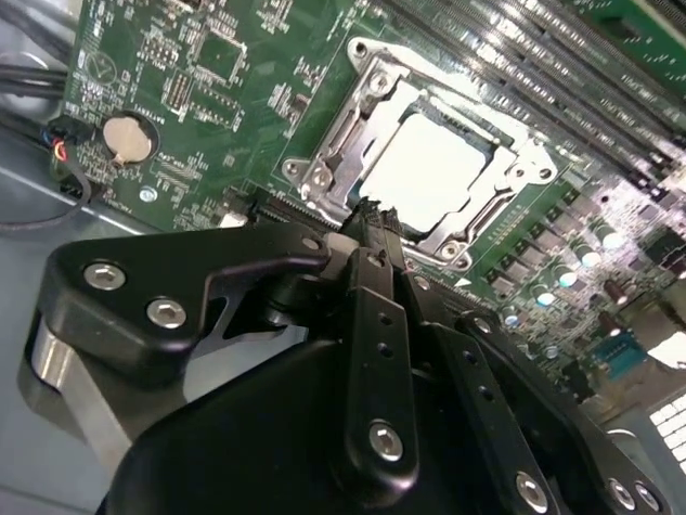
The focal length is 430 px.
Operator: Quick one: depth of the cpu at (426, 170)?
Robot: about 7.0 inches
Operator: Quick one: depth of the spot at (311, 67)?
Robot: about 6.5 inches
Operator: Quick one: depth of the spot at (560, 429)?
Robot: about 3.5 inches
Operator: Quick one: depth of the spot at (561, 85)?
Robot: about 6.4 inches
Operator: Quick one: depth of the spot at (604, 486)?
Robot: about 3.0 inches
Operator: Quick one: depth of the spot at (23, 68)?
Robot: about 7.1 inches
